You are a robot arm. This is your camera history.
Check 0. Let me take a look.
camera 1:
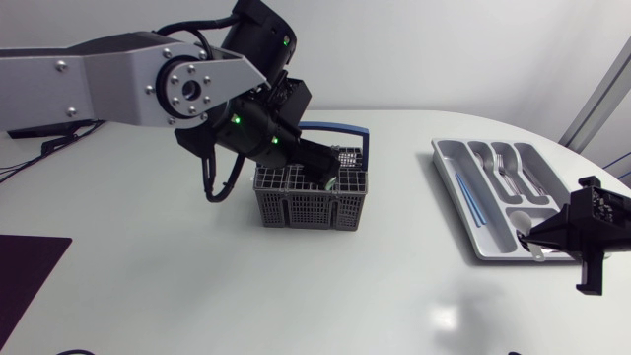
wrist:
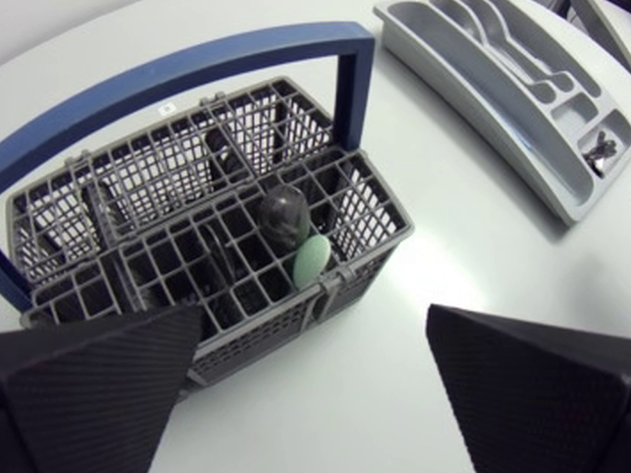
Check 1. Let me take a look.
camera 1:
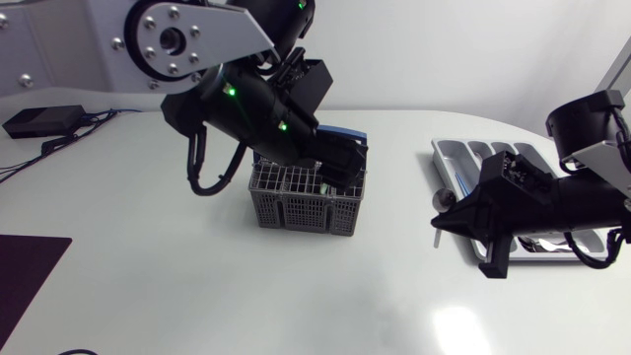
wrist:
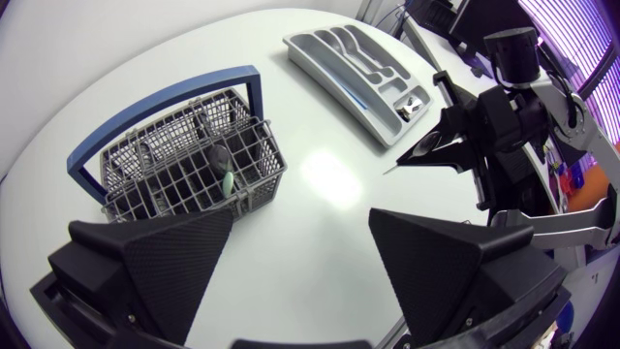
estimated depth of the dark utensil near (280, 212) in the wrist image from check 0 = 20.2 centimetres
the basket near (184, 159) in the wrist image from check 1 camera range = 22.8 centimetres
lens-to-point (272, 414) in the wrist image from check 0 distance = 28.0 centimetres
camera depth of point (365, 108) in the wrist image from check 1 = 48.9 centimetres
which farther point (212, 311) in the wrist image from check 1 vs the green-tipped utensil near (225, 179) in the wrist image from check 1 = point (212, 311) in the wrist image from check 1
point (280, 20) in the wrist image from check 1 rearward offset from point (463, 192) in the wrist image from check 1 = 18.2 centimetres
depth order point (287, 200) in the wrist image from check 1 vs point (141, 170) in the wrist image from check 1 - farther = point (287, 200) in the wrist image from check 1
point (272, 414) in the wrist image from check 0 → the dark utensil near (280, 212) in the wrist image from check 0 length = 16.6 centimetres
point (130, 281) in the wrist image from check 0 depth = 19.5 centimetres
